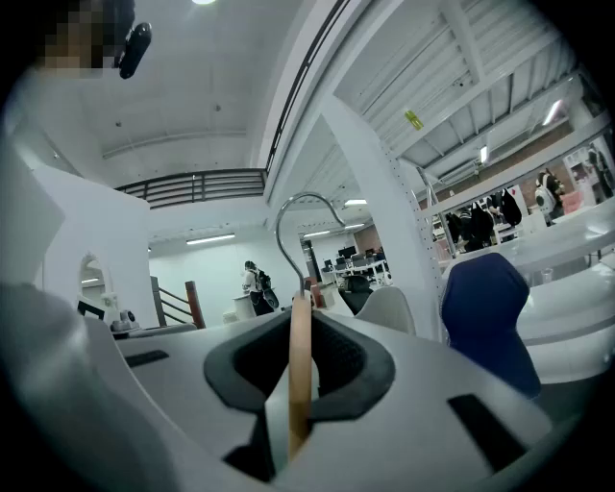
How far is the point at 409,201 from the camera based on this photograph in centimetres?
76.2

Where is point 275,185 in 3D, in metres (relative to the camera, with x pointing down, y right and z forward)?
(-1.061, -0.572, 2.600)

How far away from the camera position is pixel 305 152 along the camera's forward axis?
1.652 m

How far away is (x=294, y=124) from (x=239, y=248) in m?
3.369

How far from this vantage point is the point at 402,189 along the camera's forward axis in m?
0.786

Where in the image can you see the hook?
(277, 232)

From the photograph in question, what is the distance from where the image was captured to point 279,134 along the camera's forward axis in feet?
8.354

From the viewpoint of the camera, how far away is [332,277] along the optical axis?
6787mm

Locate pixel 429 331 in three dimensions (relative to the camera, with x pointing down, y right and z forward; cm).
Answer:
(53.6, 74.3, 63.5)

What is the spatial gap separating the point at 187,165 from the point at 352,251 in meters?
7.724

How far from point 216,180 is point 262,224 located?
6.033 ft

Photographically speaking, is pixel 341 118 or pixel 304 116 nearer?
pixel 341 118

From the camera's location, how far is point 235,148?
14.475 ft

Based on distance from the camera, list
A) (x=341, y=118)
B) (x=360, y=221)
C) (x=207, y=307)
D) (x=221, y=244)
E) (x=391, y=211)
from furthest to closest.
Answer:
(x=360, y=221) → (x=221, y=244) → (x=207, y=307) → (x=341, y=118) → (x=391, y=211)

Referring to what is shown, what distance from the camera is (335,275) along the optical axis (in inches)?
253.98

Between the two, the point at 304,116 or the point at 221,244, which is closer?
the point at 304,116

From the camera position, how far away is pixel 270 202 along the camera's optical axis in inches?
120.72

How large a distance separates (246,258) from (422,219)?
13.014 ft
